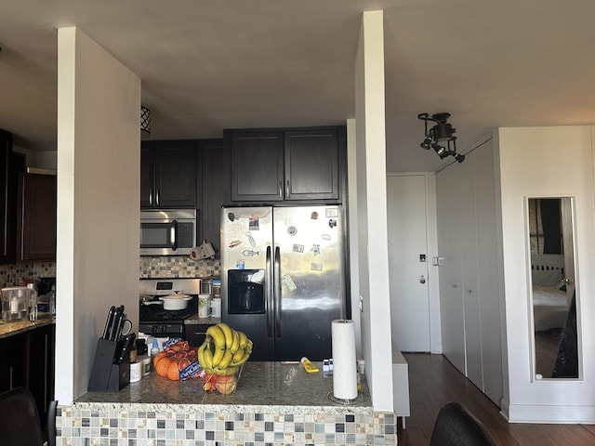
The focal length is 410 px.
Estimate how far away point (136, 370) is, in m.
1.810
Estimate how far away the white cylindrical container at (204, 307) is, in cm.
334.6
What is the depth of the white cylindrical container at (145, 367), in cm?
189.7
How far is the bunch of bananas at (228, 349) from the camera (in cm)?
163.2
